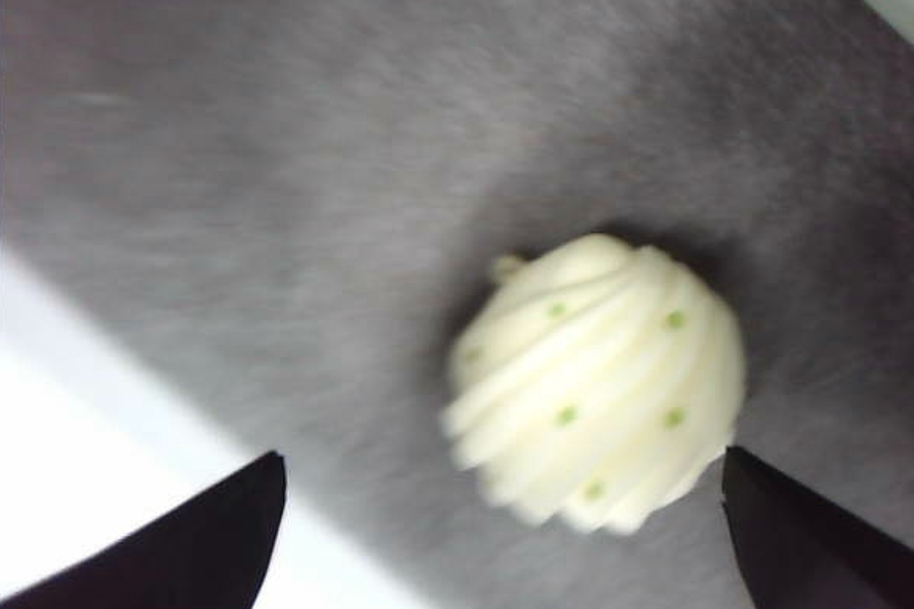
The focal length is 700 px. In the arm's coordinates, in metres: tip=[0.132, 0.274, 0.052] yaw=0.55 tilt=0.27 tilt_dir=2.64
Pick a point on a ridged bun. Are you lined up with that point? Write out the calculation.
Ridged bun: at (599, 382)
Where the gripper would land: (511, 468)
Gap right in the picture ≈ 0.016 m
Gap up in the picture ≈ 0.016 m
Picture right, in the arm's axes = (cos(yaw), sin(yaw)) = (cos(0.55), sin(0.55)) = (0.853, 0.523)
Picture up, in the arm's axes = (-sin(yaw), cos(yaw)) = (-0.523, 0.853)
Move = gap right * picture right + gap up * picture up = 0.016 * (0.853, 0.523) + 0.016 * (-0.523, 0.853) = (0.005, 0.022) m
Goal = tip + move = (0.132, 0.274) + (0.005, 0.022) = (0.137, 0.296) m
Length of the move = sqrt(0.005^2 + 0.022^2) = 0.023 m
Lined up (within 0.02 m)? 0.023 >= 0.02, so no
